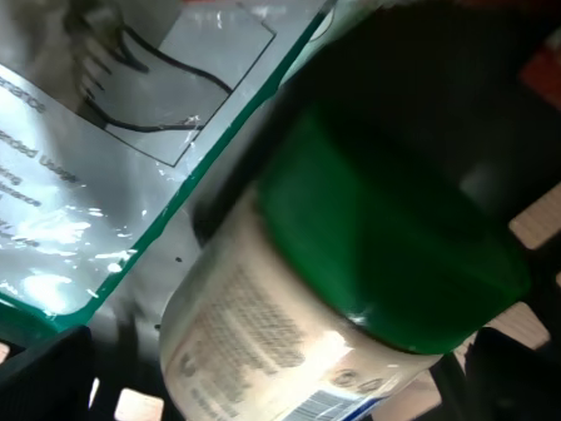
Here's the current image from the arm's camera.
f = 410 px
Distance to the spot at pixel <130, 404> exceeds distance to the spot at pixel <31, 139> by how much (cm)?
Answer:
7.7
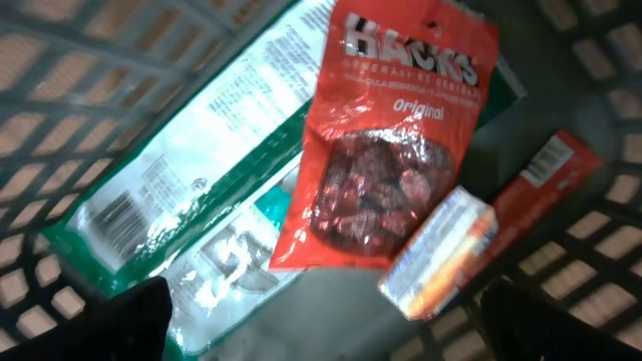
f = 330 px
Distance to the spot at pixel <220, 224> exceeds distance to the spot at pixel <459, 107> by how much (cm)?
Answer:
2.9
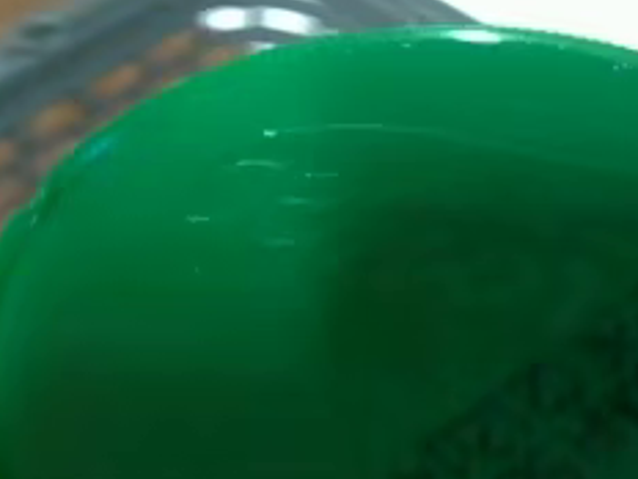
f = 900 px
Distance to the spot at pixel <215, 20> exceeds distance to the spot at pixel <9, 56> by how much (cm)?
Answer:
9.6
